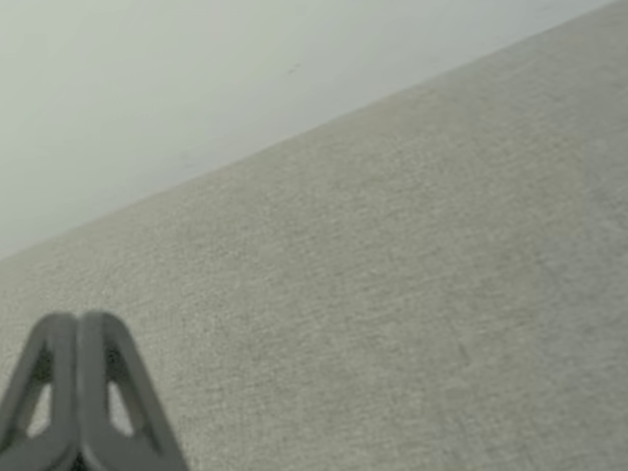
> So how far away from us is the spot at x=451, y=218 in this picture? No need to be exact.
14 inches.
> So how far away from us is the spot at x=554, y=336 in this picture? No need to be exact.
11 inches.
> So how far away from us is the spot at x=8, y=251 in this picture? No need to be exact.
27 inches.
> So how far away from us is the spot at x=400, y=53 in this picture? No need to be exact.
26 inches.
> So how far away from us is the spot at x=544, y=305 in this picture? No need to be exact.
12 inches.
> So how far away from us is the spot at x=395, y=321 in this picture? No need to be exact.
12 inches.
